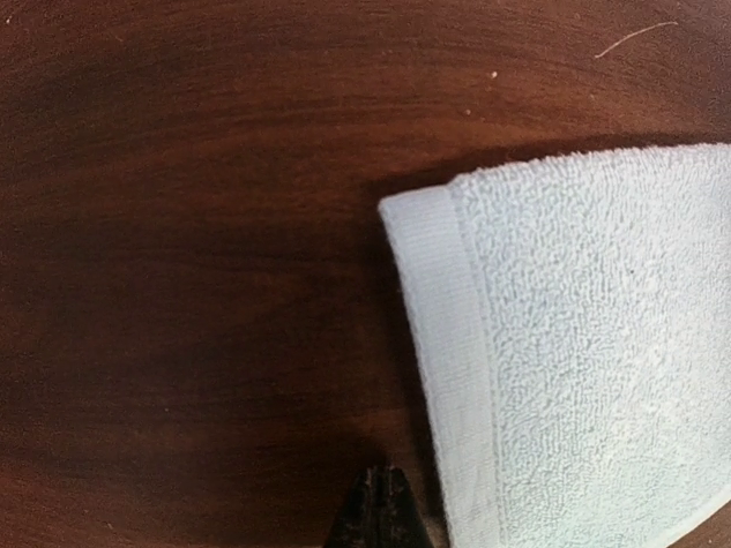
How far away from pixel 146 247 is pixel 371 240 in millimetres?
55

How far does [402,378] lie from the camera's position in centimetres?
9.2

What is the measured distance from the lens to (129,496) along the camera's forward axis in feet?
0.292

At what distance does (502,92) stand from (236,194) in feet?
0.234

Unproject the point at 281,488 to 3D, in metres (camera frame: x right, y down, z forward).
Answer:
(-0.023, 0.058, 0.092)

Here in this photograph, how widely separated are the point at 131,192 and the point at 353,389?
74 millimetres

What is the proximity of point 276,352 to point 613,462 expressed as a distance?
10.6cm

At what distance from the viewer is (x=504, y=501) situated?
0.091 m

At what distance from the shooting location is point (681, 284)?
93 millimetres

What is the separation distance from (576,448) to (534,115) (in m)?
0.093

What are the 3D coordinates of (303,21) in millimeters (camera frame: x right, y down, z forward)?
(-16, -64, 84)

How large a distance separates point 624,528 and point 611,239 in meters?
0.103

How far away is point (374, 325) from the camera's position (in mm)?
91

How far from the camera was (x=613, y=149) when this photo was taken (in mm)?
92

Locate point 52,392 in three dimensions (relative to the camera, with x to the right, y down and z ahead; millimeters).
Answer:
(-93, 34, 85)

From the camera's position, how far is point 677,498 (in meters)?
0.099

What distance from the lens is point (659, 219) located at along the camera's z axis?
91 millimetres

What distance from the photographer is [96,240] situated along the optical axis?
84 mm
